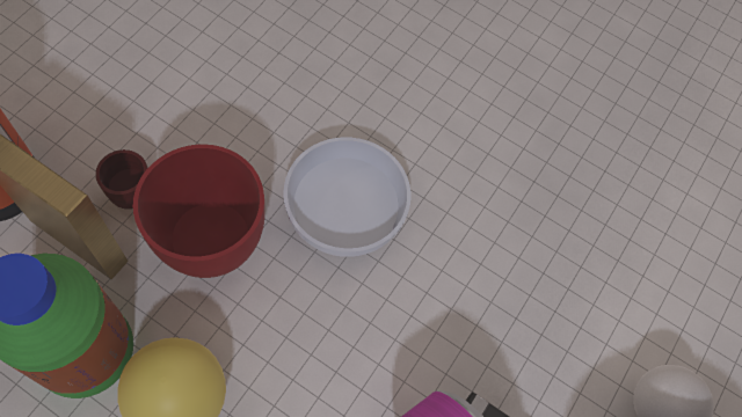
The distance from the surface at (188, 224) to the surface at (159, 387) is 12.4 centimeters.
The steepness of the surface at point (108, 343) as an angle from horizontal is 90°.
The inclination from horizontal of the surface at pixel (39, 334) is 56°.
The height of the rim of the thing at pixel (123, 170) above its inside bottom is 2.0 centimeters.
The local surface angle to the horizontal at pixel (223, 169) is 84°.
